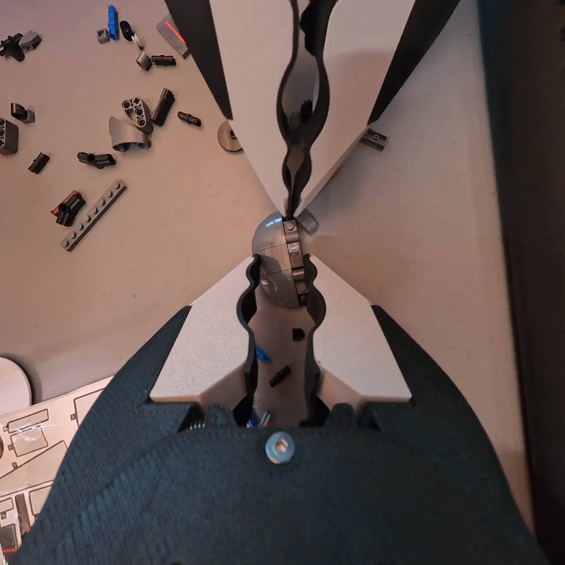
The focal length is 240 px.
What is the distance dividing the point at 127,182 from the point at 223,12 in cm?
14.1

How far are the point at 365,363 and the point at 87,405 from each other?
195 millimetres

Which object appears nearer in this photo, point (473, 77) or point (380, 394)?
point (380, 394)

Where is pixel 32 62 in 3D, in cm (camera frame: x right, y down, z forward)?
(-19.6, -17.3, 18.6)

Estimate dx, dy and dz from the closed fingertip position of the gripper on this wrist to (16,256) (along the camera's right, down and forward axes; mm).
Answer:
(-202, -4, 29)

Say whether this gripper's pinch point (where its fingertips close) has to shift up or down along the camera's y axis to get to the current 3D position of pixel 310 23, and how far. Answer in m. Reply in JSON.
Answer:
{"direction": "up", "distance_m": 0.090}

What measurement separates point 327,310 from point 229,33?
0.097m

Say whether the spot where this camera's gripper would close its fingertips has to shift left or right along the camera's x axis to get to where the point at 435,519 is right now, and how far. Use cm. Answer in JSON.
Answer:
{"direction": "right", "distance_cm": 2.6}

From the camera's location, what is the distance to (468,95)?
15.3 cm

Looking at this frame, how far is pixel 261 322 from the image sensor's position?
16.0 centimetres

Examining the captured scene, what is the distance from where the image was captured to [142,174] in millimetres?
174

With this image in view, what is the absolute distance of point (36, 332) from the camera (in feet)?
0.576

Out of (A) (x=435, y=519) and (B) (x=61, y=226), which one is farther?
(B) (x=61, y=226)

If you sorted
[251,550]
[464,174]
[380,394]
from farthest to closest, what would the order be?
1. [464,174]
2. [380,394]
3. [251,550]

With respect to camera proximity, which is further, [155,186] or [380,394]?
[155,186]

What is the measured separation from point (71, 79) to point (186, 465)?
276mm

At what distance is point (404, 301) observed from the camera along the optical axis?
5.97 inches

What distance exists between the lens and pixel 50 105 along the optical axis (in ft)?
0.601

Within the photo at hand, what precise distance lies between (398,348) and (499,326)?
119 millimetres

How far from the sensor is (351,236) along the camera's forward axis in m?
0.157

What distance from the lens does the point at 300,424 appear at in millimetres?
154

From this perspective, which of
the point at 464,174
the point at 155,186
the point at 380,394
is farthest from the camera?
the point at 155,186

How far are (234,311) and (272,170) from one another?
71 millimetres

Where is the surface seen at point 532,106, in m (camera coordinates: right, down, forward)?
(0.140, -0.099, 0.133)

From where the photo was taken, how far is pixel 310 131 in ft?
0.358

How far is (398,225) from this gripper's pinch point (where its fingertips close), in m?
0.079

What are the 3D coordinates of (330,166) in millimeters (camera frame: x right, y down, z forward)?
(23, -56, 114)
